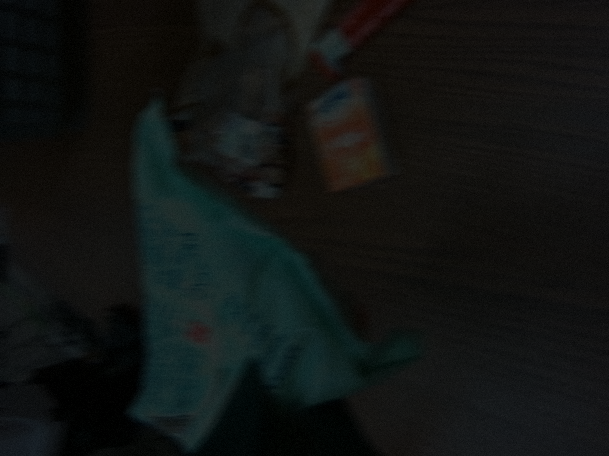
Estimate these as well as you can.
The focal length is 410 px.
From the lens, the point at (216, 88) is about 0.40m away.
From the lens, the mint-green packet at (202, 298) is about 0.10m away.
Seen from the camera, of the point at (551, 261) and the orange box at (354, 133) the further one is the orange box at (354, 133).
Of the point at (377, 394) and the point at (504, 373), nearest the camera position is the point at (504, 373).
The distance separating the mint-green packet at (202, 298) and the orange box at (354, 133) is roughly 0.23m.
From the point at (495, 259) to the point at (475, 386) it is 0.10m.
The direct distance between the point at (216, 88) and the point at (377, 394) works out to 0.32m.
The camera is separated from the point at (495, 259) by 0.29m.
